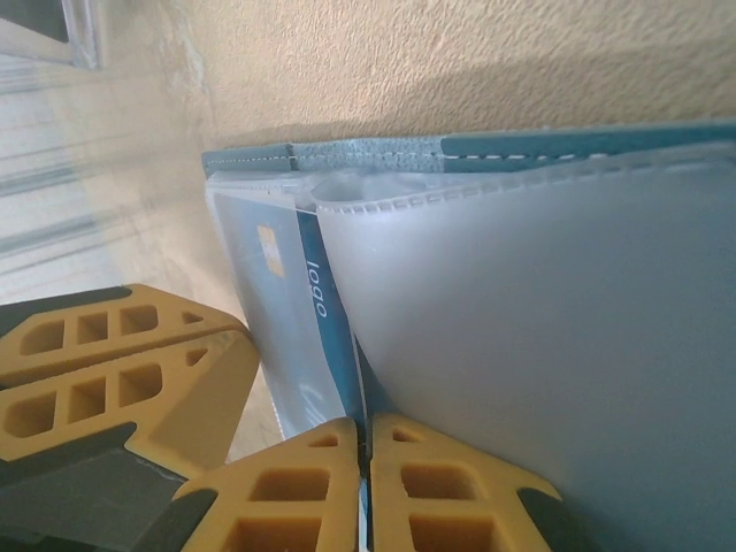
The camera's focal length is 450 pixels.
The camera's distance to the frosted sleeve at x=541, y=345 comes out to 6 cm.
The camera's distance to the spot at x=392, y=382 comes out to 8 cm.
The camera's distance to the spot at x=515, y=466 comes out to 7 cm.
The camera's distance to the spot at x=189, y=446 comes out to 11 cm.
